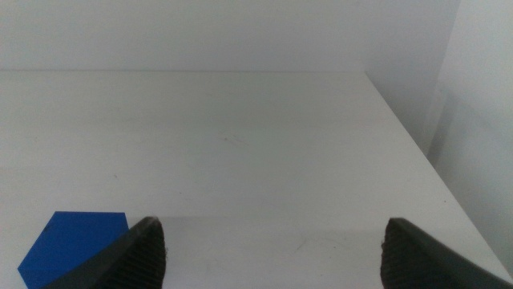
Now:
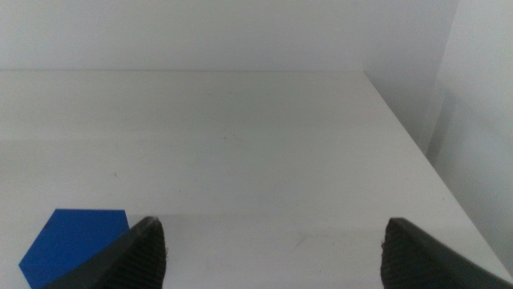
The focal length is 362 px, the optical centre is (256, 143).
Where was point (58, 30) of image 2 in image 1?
[58, 32]
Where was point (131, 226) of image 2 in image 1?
[130, 227]
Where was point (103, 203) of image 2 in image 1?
[103, 205]
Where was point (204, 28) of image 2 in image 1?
[205, 30]
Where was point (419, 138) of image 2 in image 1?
[420, 139]
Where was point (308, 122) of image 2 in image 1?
[308, 123]
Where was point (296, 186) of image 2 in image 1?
[297, 188]
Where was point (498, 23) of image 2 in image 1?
[499, 24]
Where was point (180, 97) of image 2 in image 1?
[181, 99]
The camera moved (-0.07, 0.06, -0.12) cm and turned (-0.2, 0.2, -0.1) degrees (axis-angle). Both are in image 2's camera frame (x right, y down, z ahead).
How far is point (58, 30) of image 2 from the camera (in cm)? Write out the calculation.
Match in image 1: (58, 32)
Lens distortion: small
With the camera's turn undone = (58, 32) rotated by (0.2, -0.2, 0.1) degrees = (56, 30)
Parallax in x = 56 - 58 = -2 px, too small to triangulate
Depth by eye: about 58.0 cm
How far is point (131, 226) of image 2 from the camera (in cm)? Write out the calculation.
Match in image 1: (130, 227)
Lens distortion: small
With the camera's turn undone = (130, 227) rotated by (0.2, -0.2, 0.1) degrees = (129, 226)
Parallax in x = 129 - 131 = -2 px, too small to triangulate
Depth by eye: about 32.0 cm
